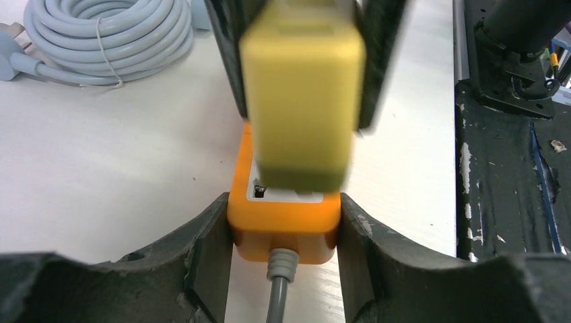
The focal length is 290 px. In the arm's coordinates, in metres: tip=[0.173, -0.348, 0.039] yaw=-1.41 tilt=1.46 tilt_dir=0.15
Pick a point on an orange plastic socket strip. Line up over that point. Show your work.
Orange plastic socket strip: pixel (283, 229)
Spot straight below the gripper: (286, 198)
Offset right in the picture ≈ -0.003 m
Offset up in the picture ≈ -0.026 m
Picture right, in the arm's axes = (cos(yaw), sin(yaw)) = (cos(-1.41), sin(-1.41)) = (0.160, -0.987)
Picture up, in the arm's axes = (-sin(yaw), cos(yaw)) = (0.987, 0.160)
Move = offset right * picture right + offset up * picture up = -0.003 * (0.160, -0.987) + (-0.026) * (0.987, 0.160) = (-0.026, -0.001) m
Goal = tip + move = (0.173, -0.348) + (-0.026, -0.001) = (0.147, -0.349) m
Distance to move = sqrt((-0.026)^2 + (-0.001)^2) = 0.026 m
Lined up before moving (within 0.02 m)? 0.026 >= 0.02, so no
